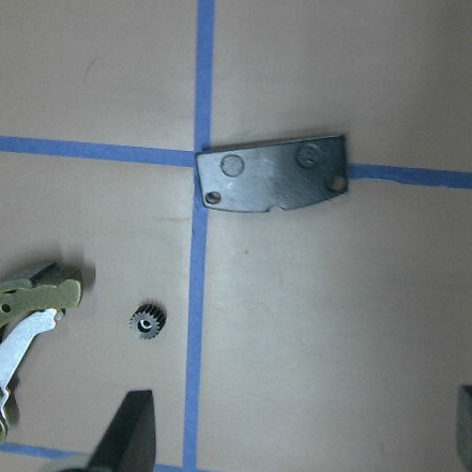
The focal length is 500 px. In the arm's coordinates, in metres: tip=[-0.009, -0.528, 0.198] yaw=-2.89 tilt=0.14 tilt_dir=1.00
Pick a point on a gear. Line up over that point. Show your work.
Gear: pixel (148, 321)
Where the gripper would land: (311, 255)
Error right in the image ≈ -0.108 m
Error up in the image ≈ -0.046 m
Image right, in the arm's axes = (cos(yaw), sin(yaw)) = (cos(-2.89), sin(-2.89)) = (-0.969, -0.249)
Image up, in the arm's axes = (-sin(yaw), cos(yaw)) = (0.249, -0.969)
Move = error right × image right + error up × image up = -0.108 × (-0.969, -0.249) + (-0.046) × (0.249, -0.969) = (0.093, 0.071) m
Goal = tip + move = (-0.009, -0.528) + (0.093, 0.071) = (0.084, -0.457) m
Distance to move = √(0.093² + 0.071²) = 0.117 m
Lined up already (within 0.02 m)? 0.117 ≥ 0.02, so no
